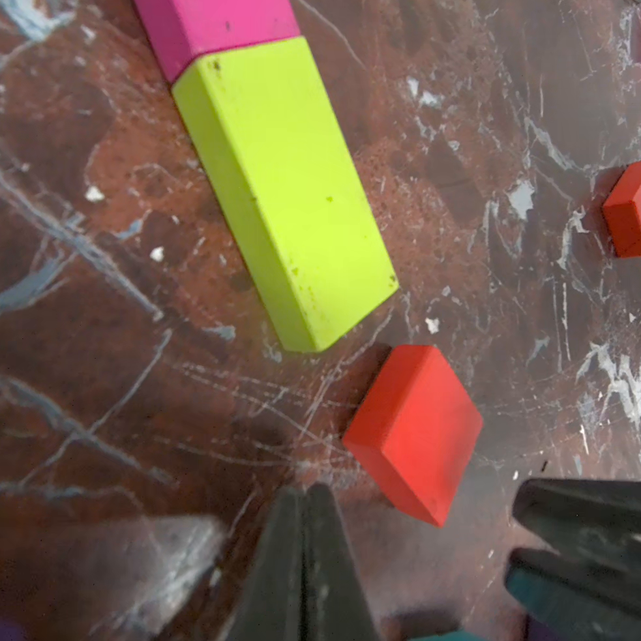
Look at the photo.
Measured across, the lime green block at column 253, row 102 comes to 3.1 cm.
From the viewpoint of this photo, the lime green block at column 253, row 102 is 8.8 cm away.
